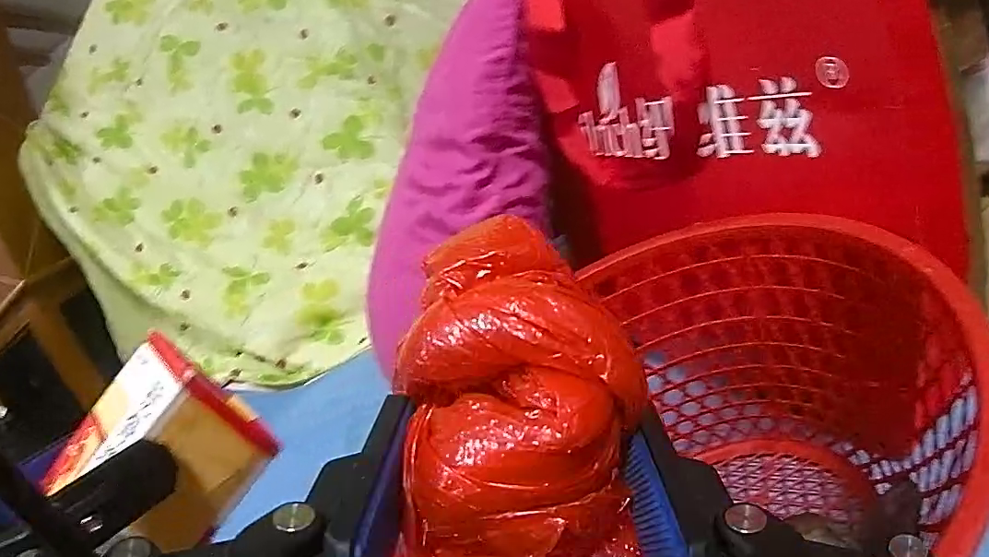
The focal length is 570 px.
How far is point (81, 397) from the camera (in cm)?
97.8
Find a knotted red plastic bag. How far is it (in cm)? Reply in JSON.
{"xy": [524, 381], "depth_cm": 10.0}
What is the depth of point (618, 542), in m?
0.101
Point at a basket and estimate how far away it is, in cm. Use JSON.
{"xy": [816, 356], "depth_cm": 26.1}
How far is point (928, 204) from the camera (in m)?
0.202
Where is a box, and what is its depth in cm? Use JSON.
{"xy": [160, 397], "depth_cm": 14.8}
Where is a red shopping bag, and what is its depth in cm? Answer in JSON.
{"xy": [729, 18], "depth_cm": 24.1}
